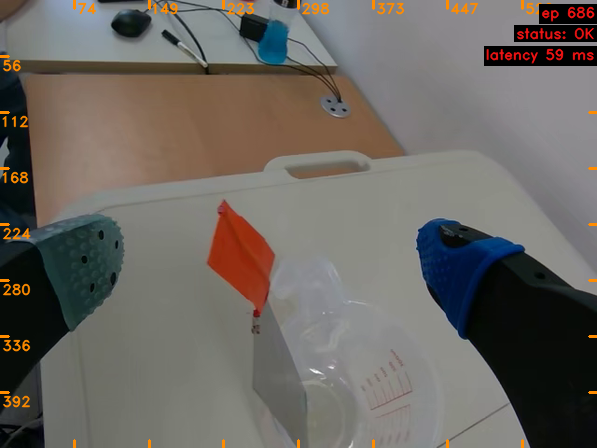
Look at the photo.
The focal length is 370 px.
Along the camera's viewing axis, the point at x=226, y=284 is eleven inches out.
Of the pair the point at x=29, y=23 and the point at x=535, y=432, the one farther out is the point at x=29, y=23.
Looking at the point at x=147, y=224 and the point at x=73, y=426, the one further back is the point at x=147, y=224.
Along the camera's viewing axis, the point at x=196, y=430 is nine inches out.
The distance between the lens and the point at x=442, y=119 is twenty-nine inches.
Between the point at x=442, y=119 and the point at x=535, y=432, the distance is twenty-nine inches.
